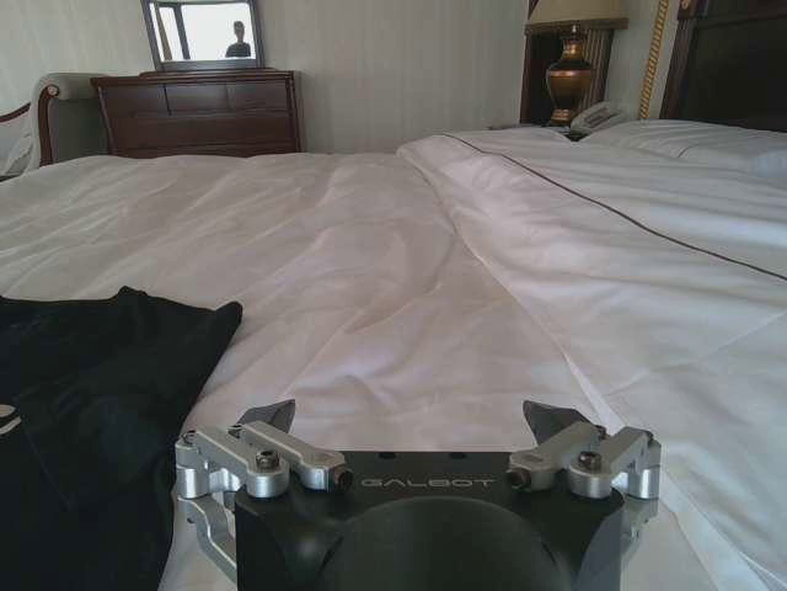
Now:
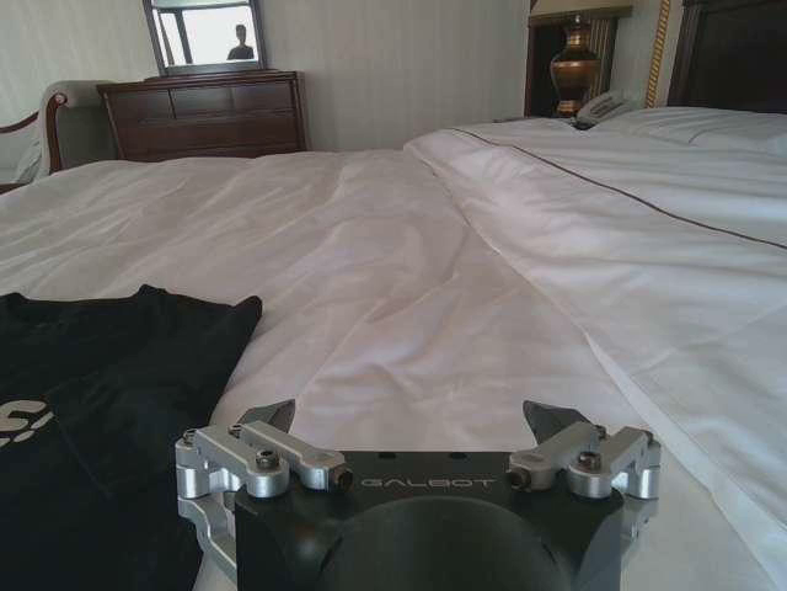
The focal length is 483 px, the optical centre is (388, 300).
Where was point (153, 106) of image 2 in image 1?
[147, 101]
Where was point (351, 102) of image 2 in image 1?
[347, 103]
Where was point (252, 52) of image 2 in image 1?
[250, 49]
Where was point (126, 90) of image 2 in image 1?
[120, 84]
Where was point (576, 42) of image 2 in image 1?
[571, 51]
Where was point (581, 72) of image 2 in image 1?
[575, 81]
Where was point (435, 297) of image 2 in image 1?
[417, 308]
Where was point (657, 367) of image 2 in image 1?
[631, 388]
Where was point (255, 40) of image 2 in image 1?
[252, 37]
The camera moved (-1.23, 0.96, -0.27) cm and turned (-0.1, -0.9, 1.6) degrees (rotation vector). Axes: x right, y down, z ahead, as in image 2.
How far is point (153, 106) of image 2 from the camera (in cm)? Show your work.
In image 1: (147, 101)
Lens distortion: small
Without the rotation = (147, 101) rotated by (0.1, 0.9, -1.6) degrees = (151, 108)
Shift in x = 151 - 153 = -2 px, too small to triangulate
Estimated depth: about 283.3 cm
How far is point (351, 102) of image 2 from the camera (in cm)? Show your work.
In image 1: (347, 103)
Lens distortion: small
Without the rotation = (347, 103) rotated by (0.1, 0.9, -1.6) degrees = (349, 103)
Shift in x = 349 - 351 = -2 px, too small to triangulate
Estimated depth: about 336.1 cm
